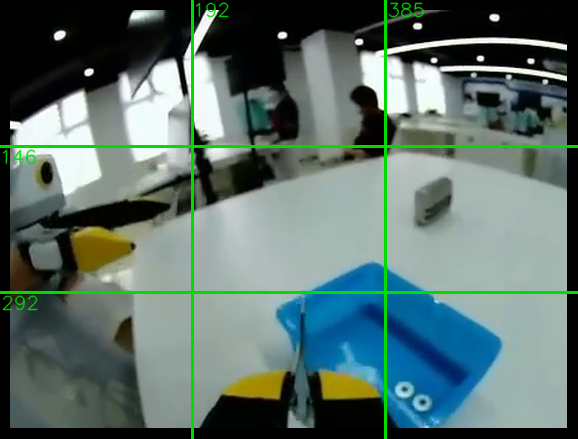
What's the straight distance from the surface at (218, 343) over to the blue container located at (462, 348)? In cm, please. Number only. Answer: 25.2
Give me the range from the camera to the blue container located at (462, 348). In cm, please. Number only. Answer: 16.6
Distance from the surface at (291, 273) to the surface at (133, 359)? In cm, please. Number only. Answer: 25.3
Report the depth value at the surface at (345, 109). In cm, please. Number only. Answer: 363.7
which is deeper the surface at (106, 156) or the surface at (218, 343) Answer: surface at (106, 156)
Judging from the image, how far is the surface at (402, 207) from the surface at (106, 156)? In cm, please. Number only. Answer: 424.3
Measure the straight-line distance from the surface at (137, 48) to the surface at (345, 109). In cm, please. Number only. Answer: 343.4
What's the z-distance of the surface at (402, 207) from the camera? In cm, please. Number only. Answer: 53.1
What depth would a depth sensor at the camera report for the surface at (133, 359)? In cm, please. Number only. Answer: 25.0
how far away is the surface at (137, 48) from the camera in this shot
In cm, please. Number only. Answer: 67.4
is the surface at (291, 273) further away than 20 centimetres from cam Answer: yes
